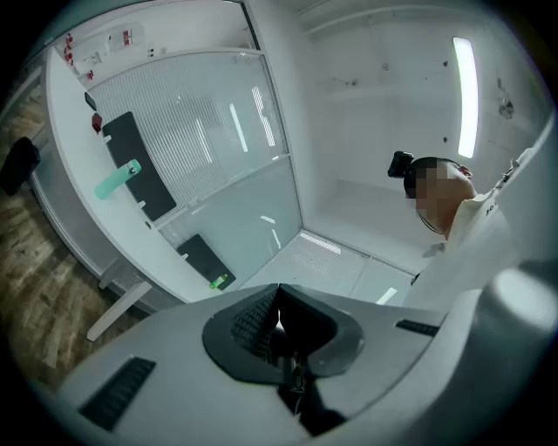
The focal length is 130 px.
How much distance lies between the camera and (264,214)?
63.89 inches

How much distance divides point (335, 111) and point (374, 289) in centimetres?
270.0

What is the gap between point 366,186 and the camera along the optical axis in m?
2.444

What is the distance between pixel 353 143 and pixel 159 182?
9.011 ft

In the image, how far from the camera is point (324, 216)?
240.5cm

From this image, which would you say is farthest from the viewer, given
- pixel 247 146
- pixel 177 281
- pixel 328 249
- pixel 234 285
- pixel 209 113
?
pixel 328 249

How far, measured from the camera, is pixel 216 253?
1310mm

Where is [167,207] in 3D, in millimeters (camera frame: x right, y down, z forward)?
(-858, -105, 859)

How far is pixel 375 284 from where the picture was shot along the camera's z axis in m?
1.300

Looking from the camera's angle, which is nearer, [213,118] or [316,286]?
[213,118]

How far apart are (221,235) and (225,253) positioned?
0.235 metres

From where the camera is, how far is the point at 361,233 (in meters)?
1.917

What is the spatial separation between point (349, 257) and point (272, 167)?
158.7 centimetres

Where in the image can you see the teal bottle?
(116, 180)

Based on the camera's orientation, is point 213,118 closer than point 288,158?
Yes

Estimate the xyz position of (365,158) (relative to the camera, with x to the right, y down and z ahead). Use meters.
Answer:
(1.606, -1.146, 1.994)

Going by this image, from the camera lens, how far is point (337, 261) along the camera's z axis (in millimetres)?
1693

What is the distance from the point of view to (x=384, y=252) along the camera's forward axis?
155.9cm
